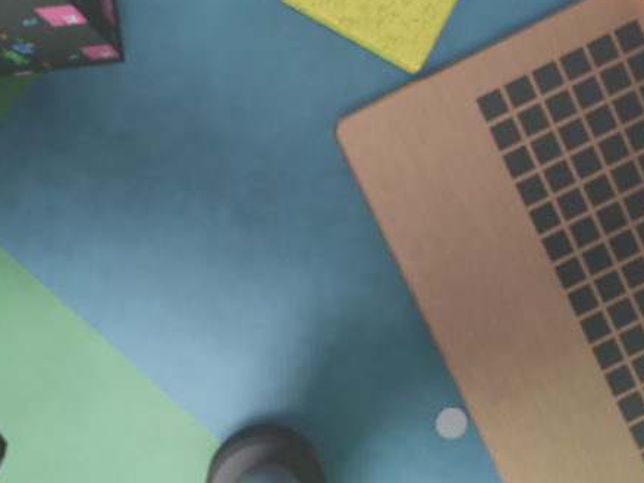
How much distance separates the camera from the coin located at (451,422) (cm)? Estimated at 53.3 cm.
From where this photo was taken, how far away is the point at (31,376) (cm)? It's roughly 51.7 cm from the lens.
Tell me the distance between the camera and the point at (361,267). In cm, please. 52.7 cm from the camera.
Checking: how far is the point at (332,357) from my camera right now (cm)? It's roughly 52.8 cm from the lens.
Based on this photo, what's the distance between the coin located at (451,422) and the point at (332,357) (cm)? 8.6 cm
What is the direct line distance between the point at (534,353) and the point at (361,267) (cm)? It comes to 12.0 cm.
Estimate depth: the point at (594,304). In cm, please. Maybe 52.5 cm.
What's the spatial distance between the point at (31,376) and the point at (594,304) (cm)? Approximately 34.9 cm.
